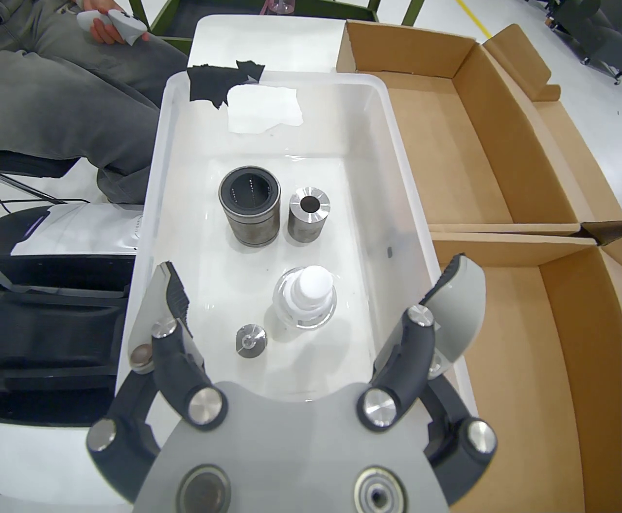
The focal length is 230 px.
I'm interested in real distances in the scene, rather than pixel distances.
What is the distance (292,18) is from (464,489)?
609 millimetres

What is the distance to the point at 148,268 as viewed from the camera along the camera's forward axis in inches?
5.56

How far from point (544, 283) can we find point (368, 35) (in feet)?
1.33

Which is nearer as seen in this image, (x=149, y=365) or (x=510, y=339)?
(x=149, y=365)

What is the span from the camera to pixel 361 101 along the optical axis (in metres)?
0.23

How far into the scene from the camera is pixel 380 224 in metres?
0.22

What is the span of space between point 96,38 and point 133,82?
10.1 centimetres

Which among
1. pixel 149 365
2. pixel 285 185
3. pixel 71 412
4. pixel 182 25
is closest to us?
pixel 149 365

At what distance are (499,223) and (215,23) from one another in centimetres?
55.8

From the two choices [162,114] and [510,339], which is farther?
[510,339]

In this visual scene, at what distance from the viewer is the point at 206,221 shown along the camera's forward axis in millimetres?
257

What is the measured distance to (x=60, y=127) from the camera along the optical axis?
0.38 meters

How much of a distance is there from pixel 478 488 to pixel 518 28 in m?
0.59

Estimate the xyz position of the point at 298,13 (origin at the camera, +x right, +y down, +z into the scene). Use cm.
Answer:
(-1.5, -78.7, 73.5)

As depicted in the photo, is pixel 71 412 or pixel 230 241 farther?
pixel 71 412

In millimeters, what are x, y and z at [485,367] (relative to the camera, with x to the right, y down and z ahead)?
(187, 122, 225)

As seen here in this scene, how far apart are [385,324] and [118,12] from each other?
0.70 metres

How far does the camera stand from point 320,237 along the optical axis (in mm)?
263

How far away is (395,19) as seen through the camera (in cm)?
159.7

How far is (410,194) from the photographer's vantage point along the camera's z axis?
17.3 cm

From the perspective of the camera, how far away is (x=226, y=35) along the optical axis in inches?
14.86

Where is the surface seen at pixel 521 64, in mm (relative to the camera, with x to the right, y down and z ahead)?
(373, -311, 349)

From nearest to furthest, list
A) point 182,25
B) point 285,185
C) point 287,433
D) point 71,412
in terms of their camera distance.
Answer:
point 287,433 < point 285,185 < point 71,412 < point 182,25
